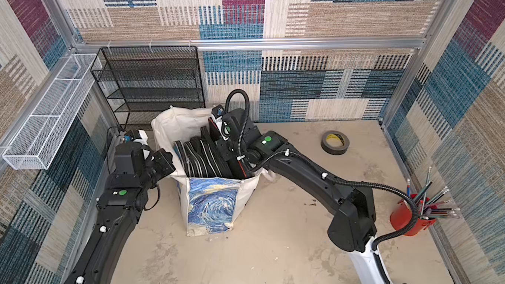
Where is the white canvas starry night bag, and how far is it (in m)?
(209, 206), 0.816 m
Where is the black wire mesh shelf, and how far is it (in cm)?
(140, 83), 110.2 cm
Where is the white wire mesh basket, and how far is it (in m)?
(34, 146), 0.715 m
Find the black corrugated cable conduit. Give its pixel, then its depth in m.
(228, 104), 0.744 m
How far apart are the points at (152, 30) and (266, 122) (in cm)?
59.5
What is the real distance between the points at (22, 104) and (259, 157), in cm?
63.9
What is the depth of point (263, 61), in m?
1.044
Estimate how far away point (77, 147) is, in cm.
97.7
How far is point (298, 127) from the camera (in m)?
1.215
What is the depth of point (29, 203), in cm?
75.4
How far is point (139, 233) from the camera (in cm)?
92.9
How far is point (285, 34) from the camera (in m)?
0.954
